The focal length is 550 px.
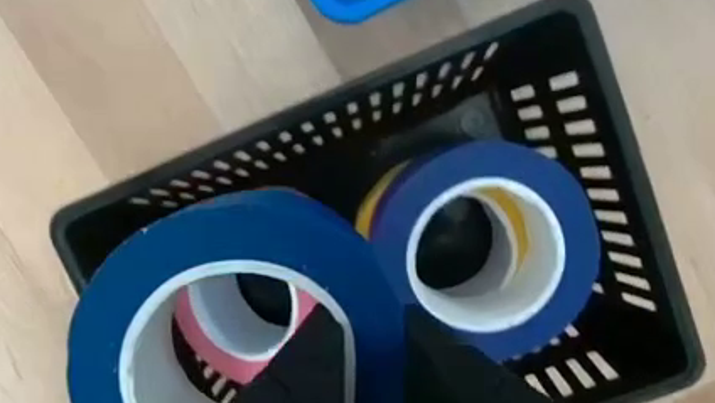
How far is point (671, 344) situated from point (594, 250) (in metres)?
0.038

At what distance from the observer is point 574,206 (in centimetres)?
15.1

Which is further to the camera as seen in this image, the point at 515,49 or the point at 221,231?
the point at 515,49

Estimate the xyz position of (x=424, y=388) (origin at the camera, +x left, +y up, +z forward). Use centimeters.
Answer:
(-1.0, -2.8, 8.1)

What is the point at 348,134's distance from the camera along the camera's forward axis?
185 mm

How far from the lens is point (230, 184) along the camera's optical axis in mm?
172

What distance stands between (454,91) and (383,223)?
0.197 feet

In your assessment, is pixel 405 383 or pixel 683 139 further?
pixel 683 139

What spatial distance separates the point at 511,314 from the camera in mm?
154

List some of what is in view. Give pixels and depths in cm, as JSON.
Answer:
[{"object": "black basket", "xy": [626, 297], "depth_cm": 17.0}, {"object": "blue tape roll", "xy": [221, 331], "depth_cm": 11.7}]

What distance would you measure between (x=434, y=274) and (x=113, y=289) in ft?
0.423

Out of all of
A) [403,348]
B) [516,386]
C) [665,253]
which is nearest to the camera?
[516,386]

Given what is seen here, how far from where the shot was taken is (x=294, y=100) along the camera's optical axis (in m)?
0.194

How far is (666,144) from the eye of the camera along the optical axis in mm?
199

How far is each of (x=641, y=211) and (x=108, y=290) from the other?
5.19 inches

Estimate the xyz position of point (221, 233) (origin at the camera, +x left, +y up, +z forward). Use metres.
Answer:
(0.024, -0.006, 0.093)

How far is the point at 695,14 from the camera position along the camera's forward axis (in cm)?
19.5

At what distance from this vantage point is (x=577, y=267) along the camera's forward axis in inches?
5.96
